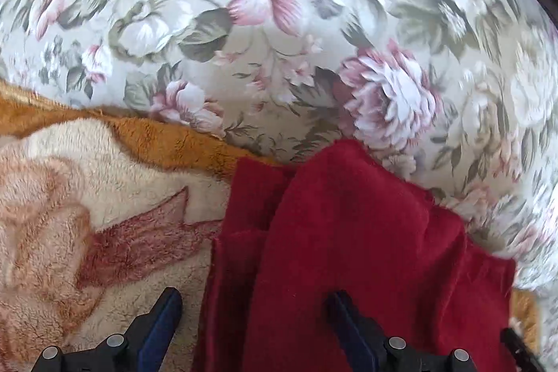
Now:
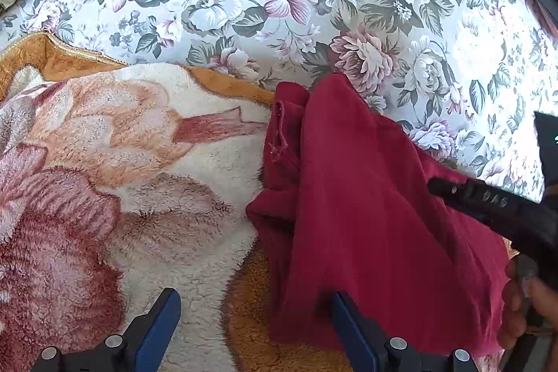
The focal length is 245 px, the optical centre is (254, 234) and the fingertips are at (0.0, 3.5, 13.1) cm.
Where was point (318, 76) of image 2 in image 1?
[317, 124]
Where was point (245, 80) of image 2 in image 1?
[203, 130]
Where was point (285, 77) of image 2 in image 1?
[264, 125]
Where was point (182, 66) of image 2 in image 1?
[106, 121]
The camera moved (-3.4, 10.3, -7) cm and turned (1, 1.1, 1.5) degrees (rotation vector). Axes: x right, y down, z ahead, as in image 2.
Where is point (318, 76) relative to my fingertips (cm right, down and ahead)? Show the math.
Match in image 1: (317, 124)
Lens distortion: too large to triangulate
Estimated depth ~ 23.0 cm
Right of the camera ~ 7.4 cm
Down from the camera ~ -18.0 cm
Offset = (right, down, depth) - fingertips = (7.4, -18.0, 23.0) - (0.0, 3.5, 13.1) = (7.4, -21.5, 9.9) cm
If I closed now, would that point be between the fingertips? no
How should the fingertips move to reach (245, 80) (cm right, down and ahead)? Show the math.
Match in image 1: (203, 130)
Lens distortion: too large to triangulate
Estimated depth ~ 24.7 cm
Right of the camera ~ -1.1 cm
Down from the camera ~ -18.0 cm
Offset = (right, down, depth) - fingertips = (-1.1, -18.0, 24.7) - (0.0, 3.5, 13.1) = (-1.1, -21.5, 11.6) cm
If I closed now, would that point be between the fingertips? no
